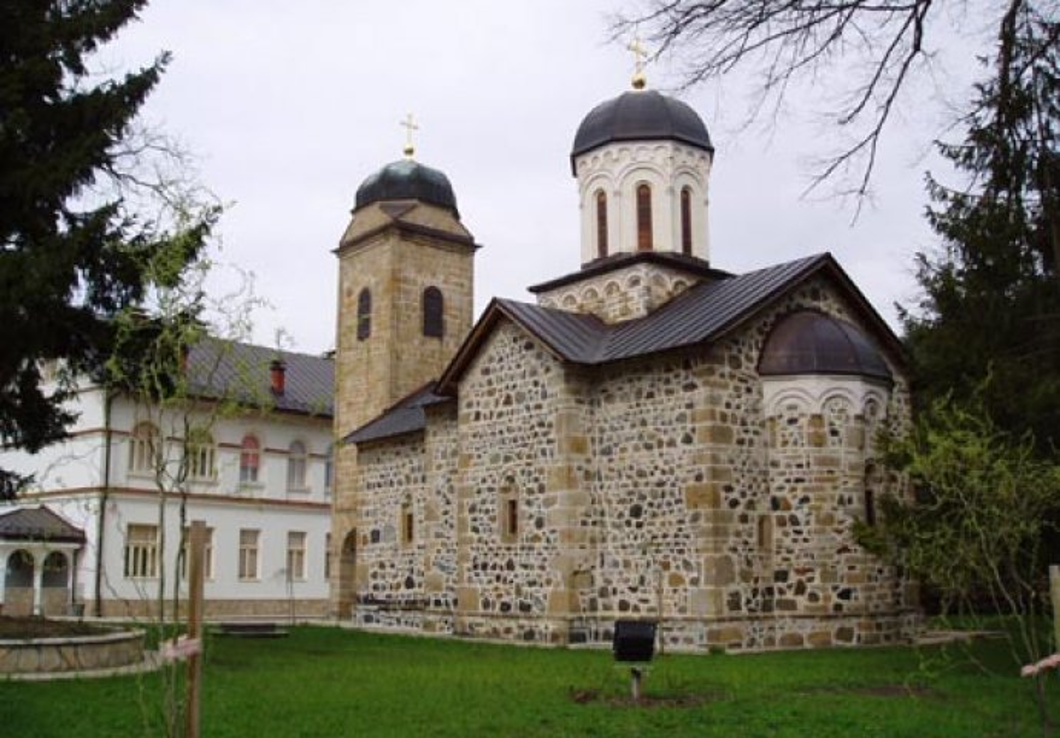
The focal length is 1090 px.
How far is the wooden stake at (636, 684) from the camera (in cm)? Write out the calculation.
Endpoints: (636, 666), (636, 702)
True span ≈ 36.3 cm
Span in pixels = 702 − 666 = 36 px
Distance from the camera = focal length × true span / span in pixels = 1090 × 36.3 / 36 = 1099.1 cm
